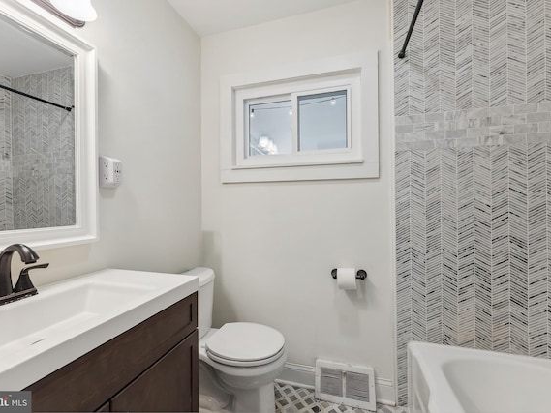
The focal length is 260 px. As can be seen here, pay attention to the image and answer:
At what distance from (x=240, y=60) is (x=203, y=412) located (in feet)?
7.35

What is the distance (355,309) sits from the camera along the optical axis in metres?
1.68

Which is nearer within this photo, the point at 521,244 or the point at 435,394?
the point at 435,394

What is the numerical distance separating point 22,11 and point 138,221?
3.02 feet

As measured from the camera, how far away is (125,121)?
1.34 metres

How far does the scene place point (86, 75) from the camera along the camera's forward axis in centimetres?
112

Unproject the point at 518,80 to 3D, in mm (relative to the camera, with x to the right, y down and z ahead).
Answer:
(1258, -652, 1375)

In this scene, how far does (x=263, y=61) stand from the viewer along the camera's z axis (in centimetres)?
186

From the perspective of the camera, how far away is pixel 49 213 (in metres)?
1.02

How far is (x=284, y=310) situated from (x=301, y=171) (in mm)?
958

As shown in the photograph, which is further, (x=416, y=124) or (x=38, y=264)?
(x=416, y=124)

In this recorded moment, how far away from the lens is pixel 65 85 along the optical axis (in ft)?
3.50

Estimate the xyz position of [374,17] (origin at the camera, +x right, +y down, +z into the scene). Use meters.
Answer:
(0.61, -1.17, 1.64)

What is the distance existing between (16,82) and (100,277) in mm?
770

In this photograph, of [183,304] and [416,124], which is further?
[416,124]

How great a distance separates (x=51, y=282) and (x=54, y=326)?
0.20 meters

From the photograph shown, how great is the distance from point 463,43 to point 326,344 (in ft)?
6.40

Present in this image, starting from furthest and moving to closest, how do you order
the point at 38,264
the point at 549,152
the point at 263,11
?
the point at 263,11 > the point at 549,152 > the point at 38,264

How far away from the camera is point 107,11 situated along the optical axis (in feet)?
4.05

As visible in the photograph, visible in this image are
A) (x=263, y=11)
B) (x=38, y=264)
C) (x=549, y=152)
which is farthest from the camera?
(x=263, y=11)

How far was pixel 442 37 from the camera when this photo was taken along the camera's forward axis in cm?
149

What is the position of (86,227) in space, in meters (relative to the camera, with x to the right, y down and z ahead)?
(-0.80, 0.09, 1.12)

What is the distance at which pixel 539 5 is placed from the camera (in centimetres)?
135
